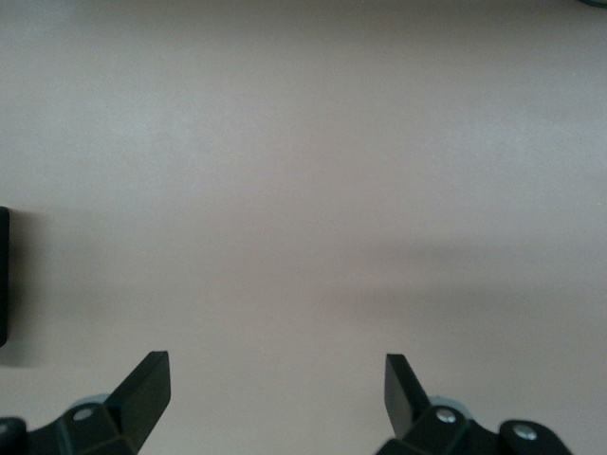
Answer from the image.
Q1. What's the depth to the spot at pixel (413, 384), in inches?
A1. 4.7 inches.

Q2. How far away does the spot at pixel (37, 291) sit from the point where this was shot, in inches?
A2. 22.6 inches.

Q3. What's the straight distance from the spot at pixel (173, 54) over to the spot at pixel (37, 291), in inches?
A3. 16.7 inches.

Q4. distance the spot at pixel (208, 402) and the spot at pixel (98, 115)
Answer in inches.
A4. 18.8 inches.

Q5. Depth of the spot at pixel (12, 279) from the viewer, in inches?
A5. 22.5 inches.

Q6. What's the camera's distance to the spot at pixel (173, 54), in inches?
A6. 20.7 inches.

